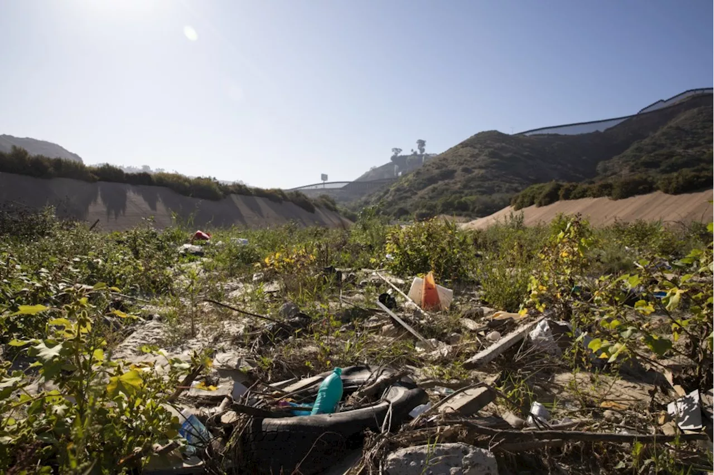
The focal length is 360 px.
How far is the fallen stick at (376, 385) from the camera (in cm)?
212.3
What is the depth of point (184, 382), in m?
2.078
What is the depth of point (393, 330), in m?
3.412
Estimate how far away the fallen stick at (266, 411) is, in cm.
175.9
